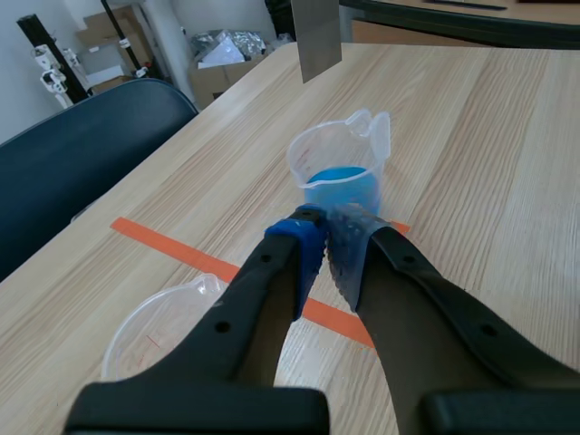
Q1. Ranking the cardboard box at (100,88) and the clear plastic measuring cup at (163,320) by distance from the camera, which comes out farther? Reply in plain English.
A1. Depth comparison of the cardboard box at (100,88) and the clear plastic measuring cup at (163,320): the farther is the cardboard box.

